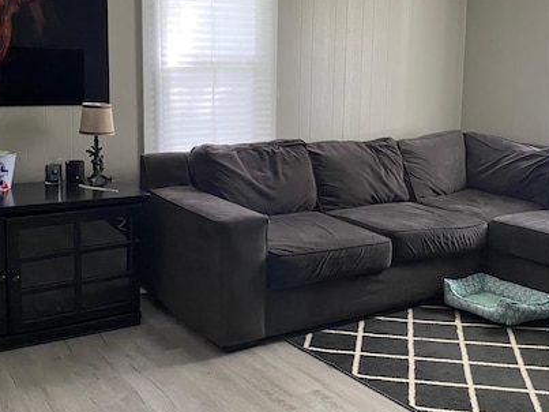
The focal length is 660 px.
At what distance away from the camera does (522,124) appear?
15.6 feet

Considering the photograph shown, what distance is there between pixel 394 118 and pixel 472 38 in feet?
2.97

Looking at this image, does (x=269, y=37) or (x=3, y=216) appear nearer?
(x=3, y=216)

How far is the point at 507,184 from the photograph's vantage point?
4.46 m

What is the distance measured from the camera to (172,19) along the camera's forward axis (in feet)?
12.1

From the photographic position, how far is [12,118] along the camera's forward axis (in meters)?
3.33

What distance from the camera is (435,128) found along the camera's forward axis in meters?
5.09

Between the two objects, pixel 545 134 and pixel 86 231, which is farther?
pixel 545 134

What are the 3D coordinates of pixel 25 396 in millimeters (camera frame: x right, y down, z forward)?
(-963, 732, 2575)

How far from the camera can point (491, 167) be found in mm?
4584

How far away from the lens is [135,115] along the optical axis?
3676 millimetres

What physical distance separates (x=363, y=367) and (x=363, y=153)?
1.67 m

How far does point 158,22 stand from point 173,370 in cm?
190

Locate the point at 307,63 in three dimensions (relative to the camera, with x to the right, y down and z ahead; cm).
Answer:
(21, -93, 430)

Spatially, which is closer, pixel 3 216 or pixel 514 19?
pixel 3 216

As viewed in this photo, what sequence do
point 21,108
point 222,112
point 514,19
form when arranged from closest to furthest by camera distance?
point 21,108
point 222,112
point 514,19

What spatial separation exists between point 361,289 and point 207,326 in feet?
2.67

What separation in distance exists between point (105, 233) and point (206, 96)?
3.79 ft

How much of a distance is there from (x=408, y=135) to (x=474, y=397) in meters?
2.60

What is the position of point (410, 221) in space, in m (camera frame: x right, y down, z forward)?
(0.74, 0.08, 3.67)

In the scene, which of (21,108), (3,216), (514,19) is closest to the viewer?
(3,216)

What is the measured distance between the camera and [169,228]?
130 inches

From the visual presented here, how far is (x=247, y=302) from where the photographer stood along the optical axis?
2.98 metres
